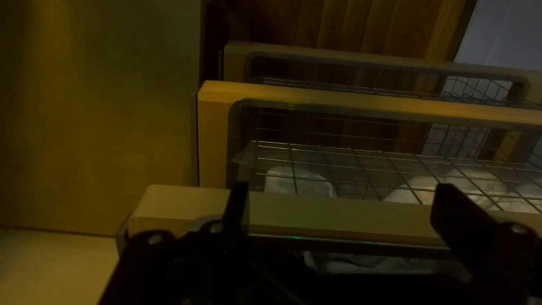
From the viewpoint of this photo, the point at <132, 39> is 0.569 m away.
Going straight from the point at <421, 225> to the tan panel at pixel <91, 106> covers 0.602 m.
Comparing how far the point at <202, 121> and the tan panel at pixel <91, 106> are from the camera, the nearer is the point at <202, 121>.
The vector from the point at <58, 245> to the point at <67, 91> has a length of 0.342 m.
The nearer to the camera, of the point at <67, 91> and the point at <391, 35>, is the point at <67, 91>.
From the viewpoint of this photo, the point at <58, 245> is 0.734 m away.
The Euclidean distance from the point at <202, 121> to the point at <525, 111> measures 0.409 m.
